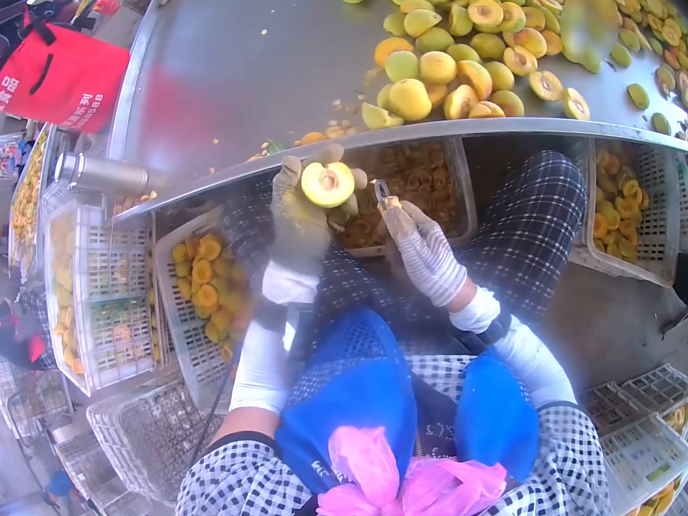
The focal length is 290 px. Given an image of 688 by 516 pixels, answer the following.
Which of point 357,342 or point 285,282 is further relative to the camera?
point 285,282

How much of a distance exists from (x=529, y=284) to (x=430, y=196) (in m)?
0.39

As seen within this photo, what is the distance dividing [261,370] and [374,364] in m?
0.16

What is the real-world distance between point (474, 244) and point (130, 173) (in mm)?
763

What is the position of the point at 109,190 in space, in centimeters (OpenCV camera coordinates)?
(-61.3, -18.9, 55.0)

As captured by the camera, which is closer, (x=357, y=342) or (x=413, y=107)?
(x=357, y=342)

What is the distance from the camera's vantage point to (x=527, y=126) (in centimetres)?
30.6

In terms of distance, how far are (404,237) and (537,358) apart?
0.735 feet

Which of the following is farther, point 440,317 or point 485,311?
point 440,317

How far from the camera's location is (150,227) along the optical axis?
2.375 ft

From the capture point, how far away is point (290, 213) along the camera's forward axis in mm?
309

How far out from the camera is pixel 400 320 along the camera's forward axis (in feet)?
1.30

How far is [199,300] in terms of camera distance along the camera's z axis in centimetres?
74.9

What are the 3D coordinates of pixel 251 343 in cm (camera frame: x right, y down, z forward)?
(-11.9, 11.0, 34.2)

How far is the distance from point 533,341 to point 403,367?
7.31 inches

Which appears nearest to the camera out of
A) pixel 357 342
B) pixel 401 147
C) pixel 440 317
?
pixel 357 342

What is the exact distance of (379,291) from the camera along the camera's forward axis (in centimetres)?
44.6

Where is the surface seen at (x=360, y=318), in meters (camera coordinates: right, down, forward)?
(0.018, 0.066, 0.306)

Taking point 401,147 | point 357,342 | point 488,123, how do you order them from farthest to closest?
1. point 401,147
2. point 488,123
3. point 357,342

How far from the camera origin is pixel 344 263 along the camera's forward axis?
1.524ft

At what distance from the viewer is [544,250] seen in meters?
0.31

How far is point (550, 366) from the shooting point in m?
0.27

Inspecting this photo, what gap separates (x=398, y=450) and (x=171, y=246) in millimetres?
803
